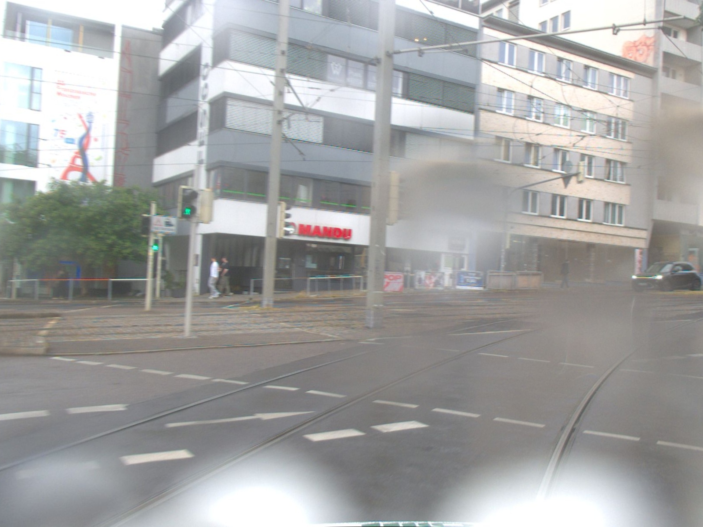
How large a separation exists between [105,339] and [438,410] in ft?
27.4

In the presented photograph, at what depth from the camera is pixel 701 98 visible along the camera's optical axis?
50123 mm

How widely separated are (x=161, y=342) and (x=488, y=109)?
106 feet

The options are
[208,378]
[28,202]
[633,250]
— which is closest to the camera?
[208,378]

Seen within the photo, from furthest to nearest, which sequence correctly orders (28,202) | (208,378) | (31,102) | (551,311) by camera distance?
(31,102) → (28,202) → (551,311) → (208,378)

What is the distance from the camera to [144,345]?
1242 cm

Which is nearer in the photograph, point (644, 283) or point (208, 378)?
point (208, 378)

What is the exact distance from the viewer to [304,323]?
681 inches

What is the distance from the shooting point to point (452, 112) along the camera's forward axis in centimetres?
4000

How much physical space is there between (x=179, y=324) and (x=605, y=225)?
36.4 meters

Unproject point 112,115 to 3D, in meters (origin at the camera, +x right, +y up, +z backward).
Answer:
(-14.34, 8.50, -43.24)

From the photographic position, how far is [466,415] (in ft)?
23.6

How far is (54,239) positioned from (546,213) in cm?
2785

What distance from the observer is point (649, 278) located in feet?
120

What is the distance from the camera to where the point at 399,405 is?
7.67 m

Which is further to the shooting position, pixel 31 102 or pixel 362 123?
pixel 31 102

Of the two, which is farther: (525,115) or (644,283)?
(525,115)

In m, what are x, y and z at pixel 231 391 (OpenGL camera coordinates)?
(-1.41, -1.44, -8.45)

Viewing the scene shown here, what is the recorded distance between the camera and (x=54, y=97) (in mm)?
41749

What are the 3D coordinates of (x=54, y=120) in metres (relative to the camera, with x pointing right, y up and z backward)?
(-17.16, 7.91, -41.75)

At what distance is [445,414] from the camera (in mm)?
7180

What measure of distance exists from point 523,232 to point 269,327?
2946 centimetres

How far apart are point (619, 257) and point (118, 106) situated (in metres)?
35.1
